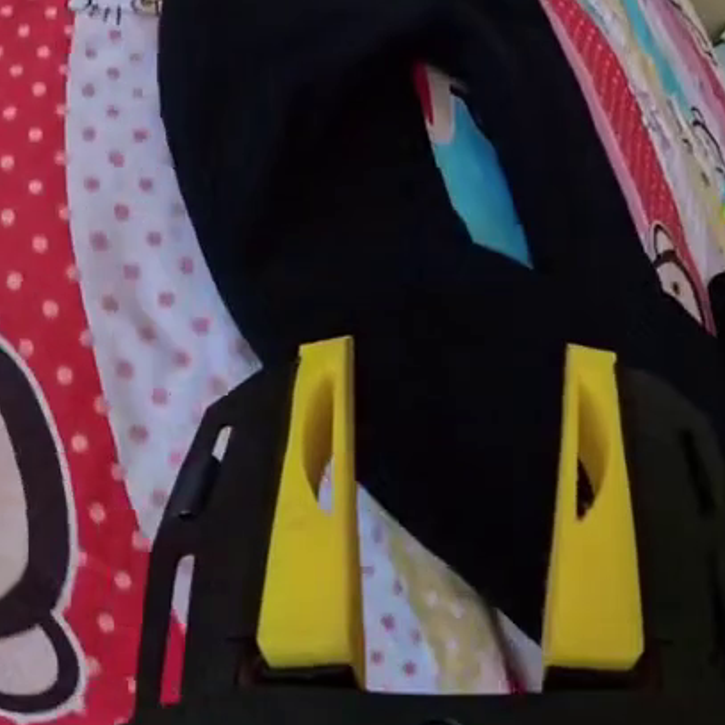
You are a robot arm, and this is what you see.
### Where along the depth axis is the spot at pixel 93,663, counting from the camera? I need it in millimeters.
about 172 mm

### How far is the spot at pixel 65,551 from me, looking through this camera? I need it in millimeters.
about 180 mm

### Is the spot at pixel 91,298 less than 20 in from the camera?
yes

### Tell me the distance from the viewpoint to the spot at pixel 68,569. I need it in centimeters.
about 17.9 cm

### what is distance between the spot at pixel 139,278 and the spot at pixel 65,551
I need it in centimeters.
about 12.0 cm

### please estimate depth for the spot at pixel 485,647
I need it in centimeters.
about 25.4 cm

